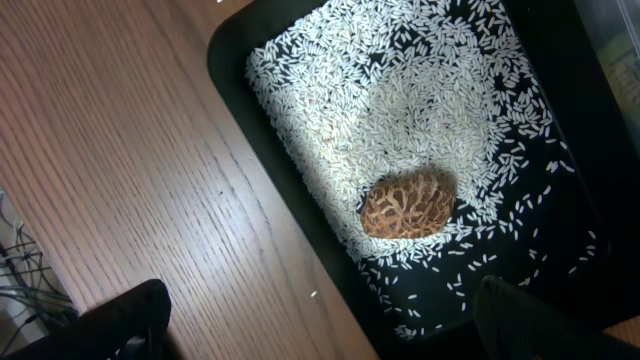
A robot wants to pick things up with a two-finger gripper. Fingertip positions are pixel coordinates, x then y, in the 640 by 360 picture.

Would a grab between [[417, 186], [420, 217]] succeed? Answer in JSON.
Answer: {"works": false, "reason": "too_narrow"}

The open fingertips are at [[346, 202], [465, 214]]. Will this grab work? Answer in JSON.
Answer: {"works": true}

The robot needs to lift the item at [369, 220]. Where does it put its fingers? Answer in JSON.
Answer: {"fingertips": [[403, 159], [408, 245]]}

